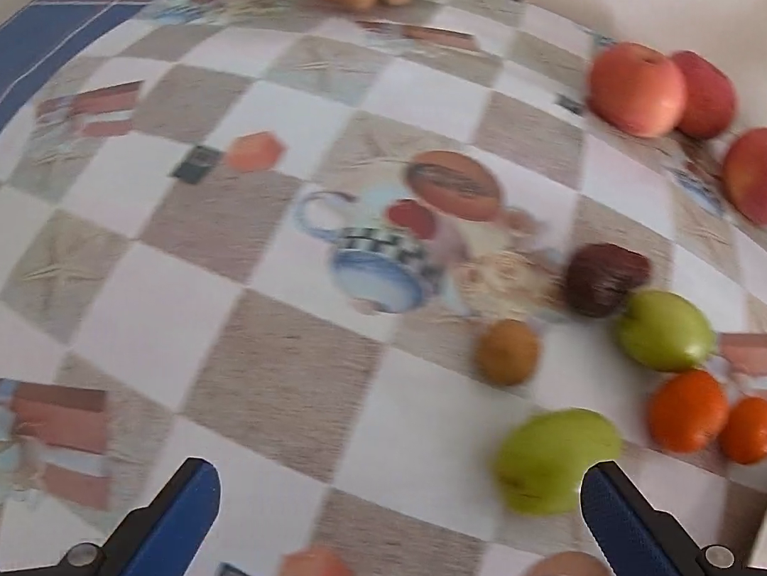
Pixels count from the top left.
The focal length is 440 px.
Across, is the small brown nut seen at (505,350) bigger than 0.05m? (Y/N) Answer: N.
Using depth, how far is the green fruit seen at (545,456) from the small brown nut seen at (505,350)? Answer: Approximately 0.05m.
please estimate depth for the wrinkled dark fruit seen at (604,274) Answer: Approximately 0.18m.
